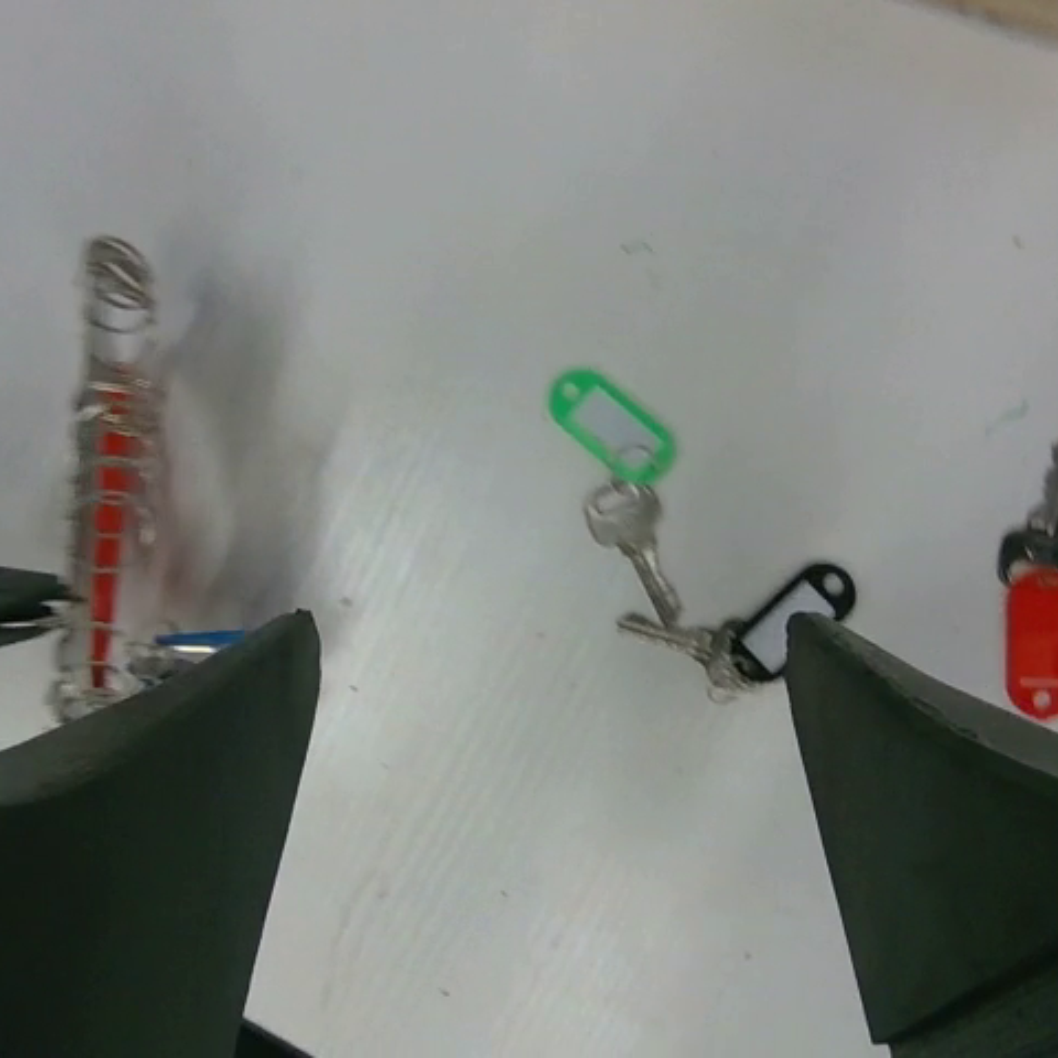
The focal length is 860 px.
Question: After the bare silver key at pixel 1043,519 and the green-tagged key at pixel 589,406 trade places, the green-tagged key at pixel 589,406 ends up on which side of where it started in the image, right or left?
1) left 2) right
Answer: 2)

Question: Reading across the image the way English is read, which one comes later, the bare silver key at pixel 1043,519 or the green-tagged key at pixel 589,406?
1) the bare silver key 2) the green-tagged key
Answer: 1)

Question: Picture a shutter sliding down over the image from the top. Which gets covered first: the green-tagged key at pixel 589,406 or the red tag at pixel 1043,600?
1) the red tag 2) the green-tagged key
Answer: 2)

